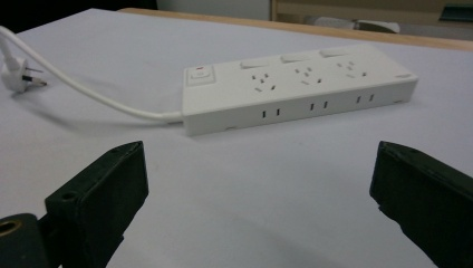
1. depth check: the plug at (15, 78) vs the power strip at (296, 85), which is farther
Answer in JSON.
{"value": "plug"}
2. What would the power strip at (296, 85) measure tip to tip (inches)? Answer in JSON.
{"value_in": 8.3}
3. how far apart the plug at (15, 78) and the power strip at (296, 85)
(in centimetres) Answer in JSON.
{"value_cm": 32.2}
